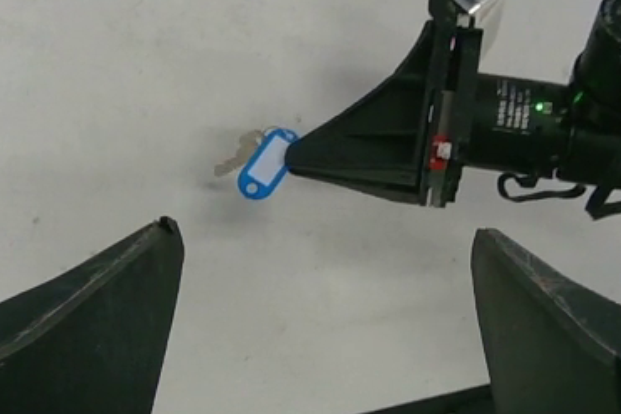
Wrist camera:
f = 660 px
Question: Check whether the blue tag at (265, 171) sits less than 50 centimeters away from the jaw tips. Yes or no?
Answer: yes

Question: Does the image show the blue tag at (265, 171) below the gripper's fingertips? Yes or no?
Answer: no

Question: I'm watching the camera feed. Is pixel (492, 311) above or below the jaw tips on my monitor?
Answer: below

